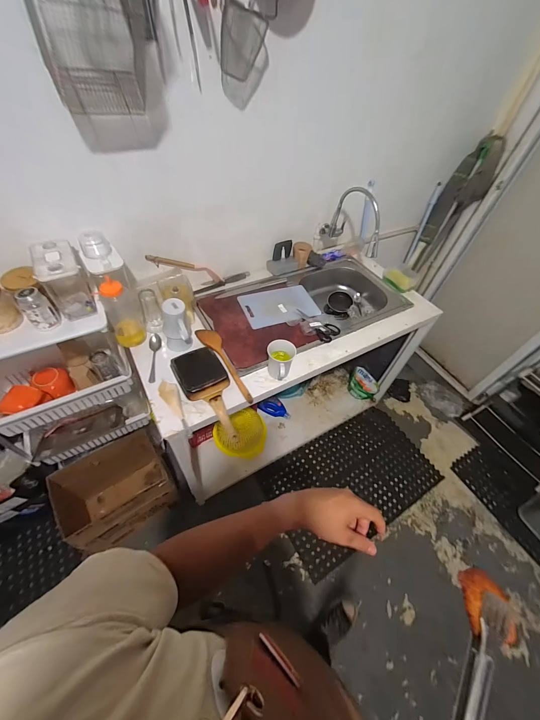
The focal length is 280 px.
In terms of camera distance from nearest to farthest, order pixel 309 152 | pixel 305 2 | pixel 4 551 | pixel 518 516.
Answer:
pixel 305 2 → pixel 309 152 → pixel 4 551 → pixel 518 516

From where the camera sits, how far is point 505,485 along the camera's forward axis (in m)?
1.50

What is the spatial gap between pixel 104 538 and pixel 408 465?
1.49 m

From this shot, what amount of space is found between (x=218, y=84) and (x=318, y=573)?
1763mm

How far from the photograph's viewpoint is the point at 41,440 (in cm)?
114.1

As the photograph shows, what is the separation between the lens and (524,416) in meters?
1.60

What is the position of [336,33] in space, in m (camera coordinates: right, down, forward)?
(0.202, -0.990, 0.858)

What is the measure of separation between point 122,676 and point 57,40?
972mm

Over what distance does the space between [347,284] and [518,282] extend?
894mm

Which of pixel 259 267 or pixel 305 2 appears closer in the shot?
pixel 305 2

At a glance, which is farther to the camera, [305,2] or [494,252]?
[494,252]

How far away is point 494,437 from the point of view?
1.68 meters

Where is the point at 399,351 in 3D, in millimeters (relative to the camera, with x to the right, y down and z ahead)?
(662, -45, 1446)

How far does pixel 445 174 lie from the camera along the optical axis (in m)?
1.43

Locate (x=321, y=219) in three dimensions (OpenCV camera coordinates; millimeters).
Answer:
(229, -624, 1255)

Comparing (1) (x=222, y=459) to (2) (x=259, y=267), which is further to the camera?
(1) (x=222, y=459)

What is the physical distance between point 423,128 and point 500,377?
4.455 ft

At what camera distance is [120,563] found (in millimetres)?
298

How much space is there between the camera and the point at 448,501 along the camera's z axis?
1.46 meters

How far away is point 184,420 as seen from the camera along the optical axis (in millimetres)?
802

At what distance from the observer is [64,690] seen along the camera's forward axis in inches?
5.92

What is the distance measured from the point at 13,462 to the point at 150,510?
1.961 feet

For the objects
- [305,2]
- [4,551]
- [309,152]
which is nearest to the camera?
[305,2]
